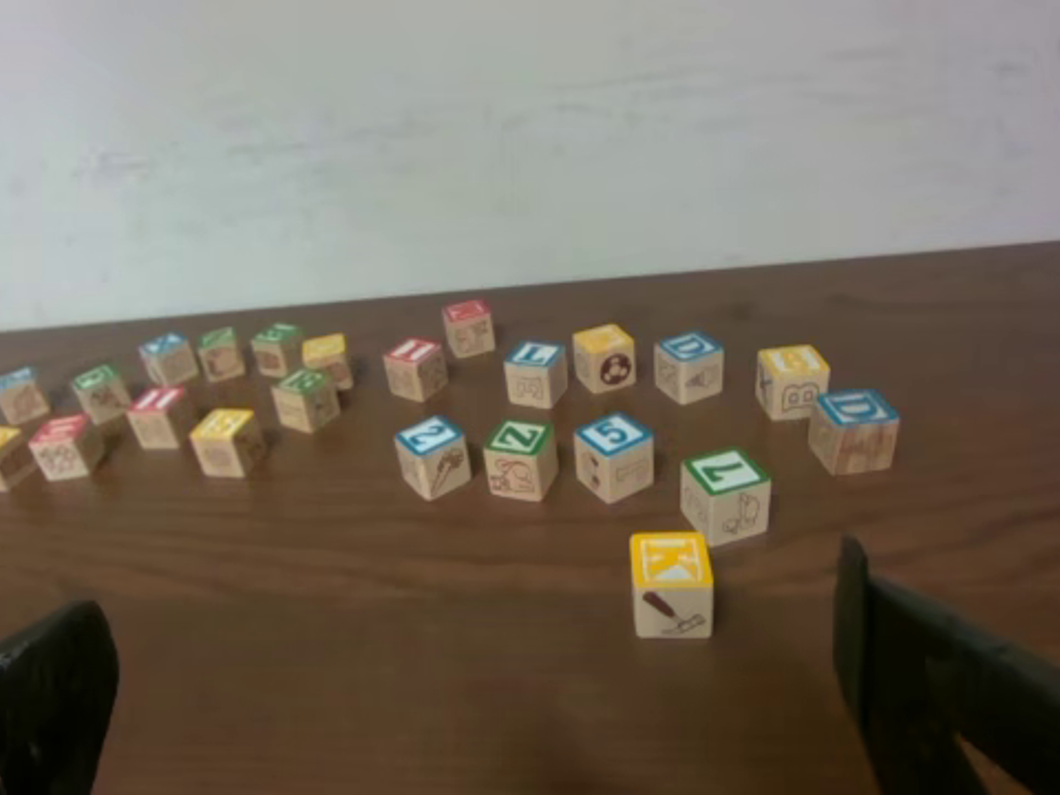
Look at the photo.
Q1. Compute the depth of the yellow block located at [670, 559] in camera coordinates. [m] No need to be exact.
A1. Its depth is about 0.29 m.

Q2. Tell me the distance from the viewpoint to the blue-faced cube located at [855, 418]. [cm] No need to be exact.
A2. That's 35 cm.

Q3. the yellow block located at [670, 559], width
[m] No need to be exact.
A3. My estimate is 0.03 m.

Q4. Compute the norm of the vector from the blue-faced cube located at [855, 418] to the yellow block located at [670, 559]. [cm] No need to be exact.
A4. Around 14 cm.

